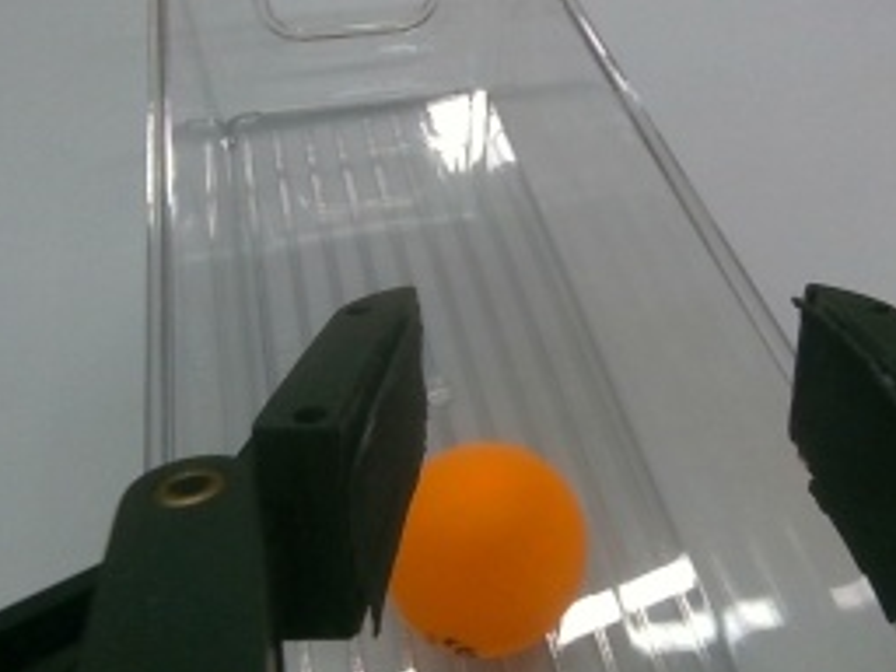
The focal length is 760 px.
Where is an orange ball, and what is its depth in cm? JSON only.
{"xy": [491, 558], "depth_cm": 14.8}
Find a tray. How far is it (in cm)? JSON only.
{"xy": [404, 138], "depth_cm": 26.4}
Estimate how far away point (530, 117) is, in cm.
27.7
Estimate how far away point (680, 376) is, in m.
0.211
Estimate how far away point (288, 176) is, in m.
0.248
